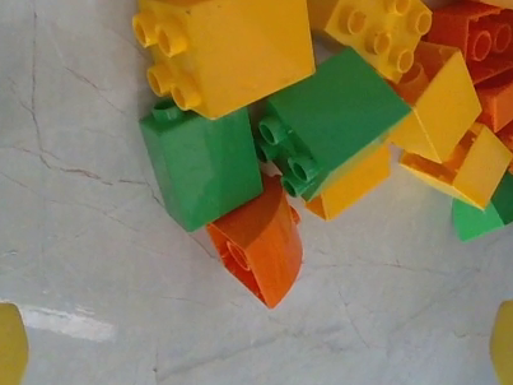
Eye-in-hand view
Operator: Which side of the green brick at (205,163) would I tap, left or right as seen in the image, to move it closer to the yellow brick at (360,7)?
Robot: Left
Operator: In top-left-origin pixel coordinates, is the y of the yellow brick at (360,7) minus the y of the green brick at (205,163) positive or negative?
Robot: Negative
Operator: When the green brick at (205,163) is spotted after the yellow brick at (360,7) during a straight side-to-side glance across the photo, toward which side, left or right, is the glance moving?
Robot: Left
